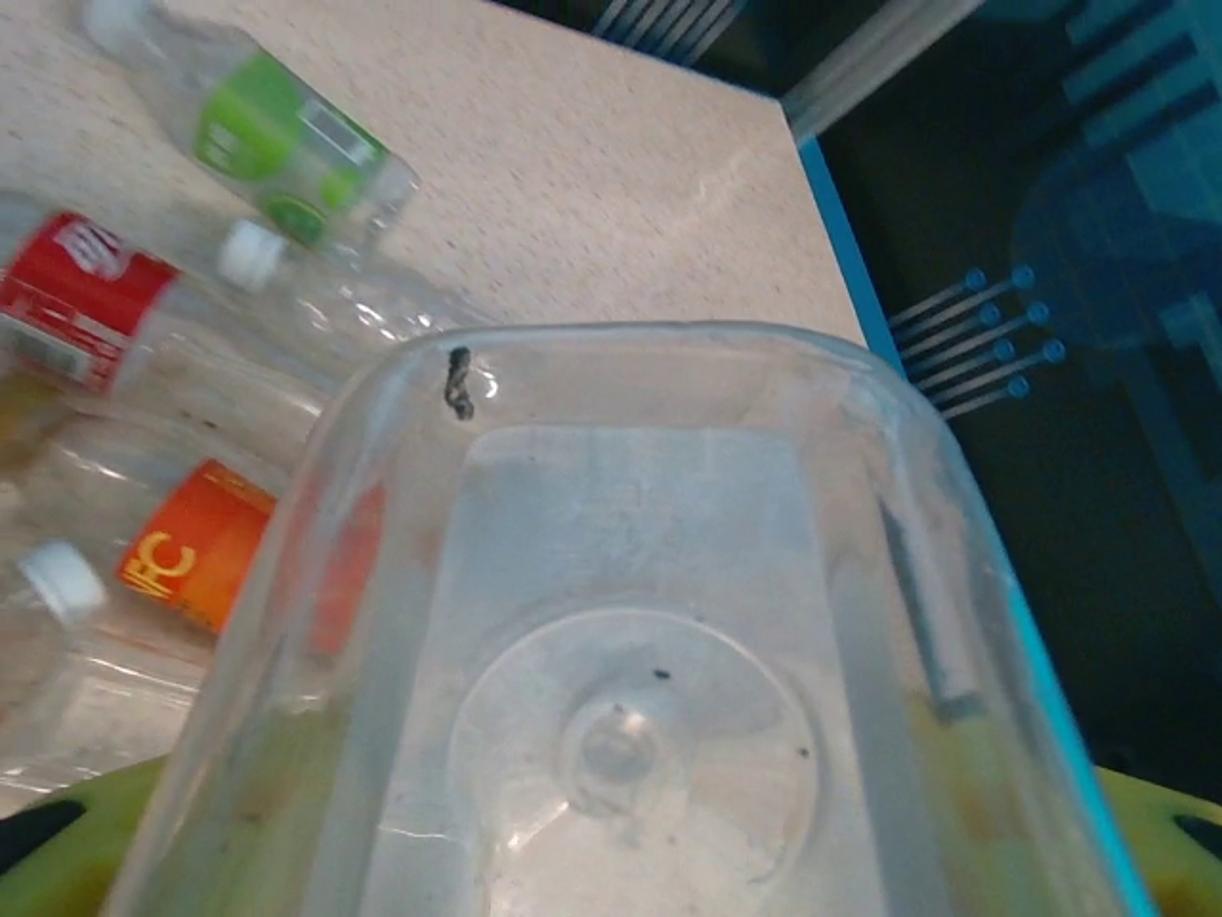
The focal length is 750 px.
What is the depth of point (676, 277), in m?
0.58
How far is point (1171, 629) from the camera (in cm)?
59.7
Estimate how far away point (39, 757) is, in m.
0.27
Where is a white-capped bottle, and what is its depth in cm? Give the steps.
Location: (231, 106)
Opposite edges: (197, 161), (278, 61)
Size in the image = √((278 − 197)² + (161 − 61)²) = 129 px
Physical size ≈ 6.4 cm
Depth = focal length × physical size ÷ size in the image = 750 × 6.4 ÷ 129 = 37.2 cm
